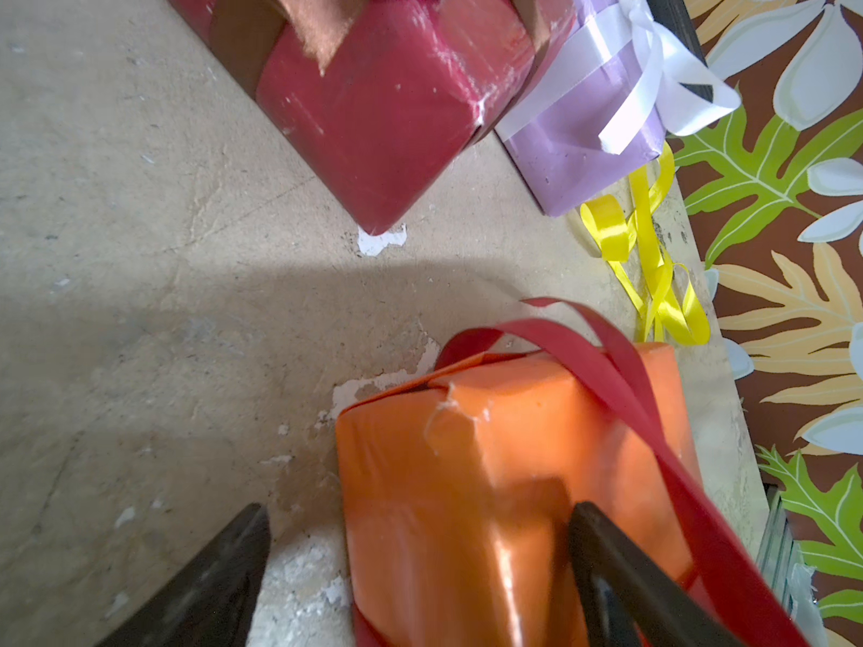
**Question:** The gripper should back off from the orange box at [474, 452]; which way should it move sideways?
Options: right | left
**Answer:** left

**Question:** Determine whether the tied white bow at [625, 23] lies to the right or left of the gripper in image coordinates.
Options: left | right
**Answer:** right

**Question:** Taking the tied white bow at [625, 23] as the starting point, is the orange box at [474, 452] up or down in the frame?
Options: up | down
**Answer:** down

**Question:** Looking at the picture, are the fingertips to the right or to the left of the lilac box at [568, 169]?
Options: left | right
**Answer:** left

